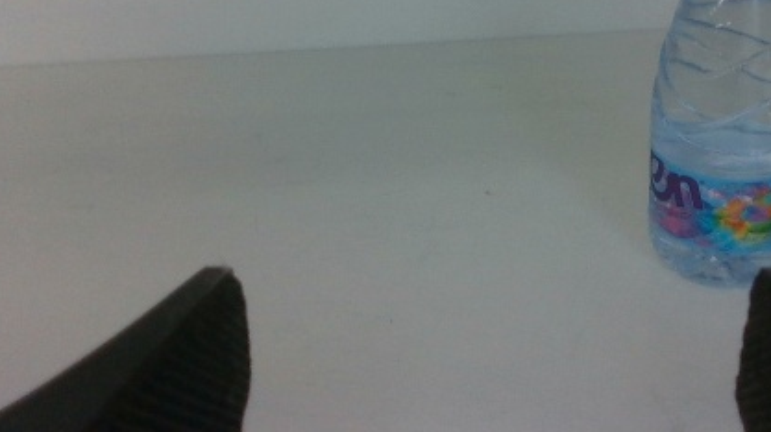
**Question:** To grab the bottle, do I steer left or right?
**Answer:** right

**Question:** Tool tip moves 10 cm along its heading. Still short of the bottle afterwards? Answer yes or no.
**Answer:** Yes

